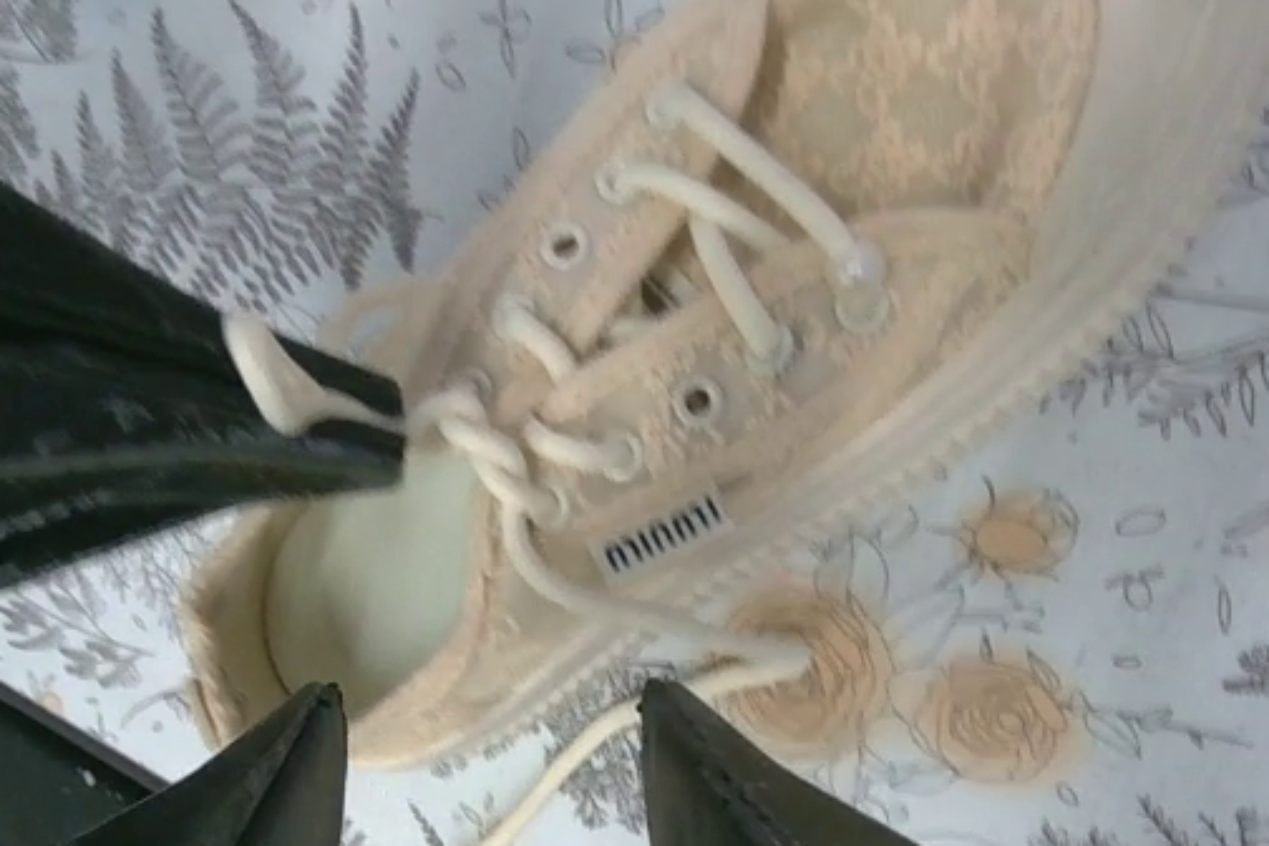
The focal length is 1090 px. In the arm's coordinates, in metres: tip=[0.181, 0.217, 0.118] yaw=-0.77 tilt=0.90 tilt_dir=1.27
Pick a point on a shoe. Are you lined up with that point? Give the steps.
Shoe: pixel (882, 180)
Spot straight below the gripper: (743, 608)
Gap right in the picture ≈ 0.034 m
Gap up in the picture ≈ 0.084 m
Picture right, in the arm's axes = (cos(yaw), sin(yaw)) = (cos(-0.77), sin(-0.77)) = (0.718, -0.696)
Picture up, in the arm's axes = (-sin(yaw), cos(yaw)) = (0.696, 0.718)
Move = gap right × picture right + gap up × picture up = 0.034 × (0.718, -0.696) + 0.084 × (0.696, 0.718) = (0.083, 0.037) m
Goal = tip + move = (0.181, 0.217) + (0.083, 0.037) = (0.264, 0.254) m
Distance to move = √(0.083² + 0.037²) = 0.091 m
Lined up (within 0.02 m)? 0.091 ≥ 0.02, so no
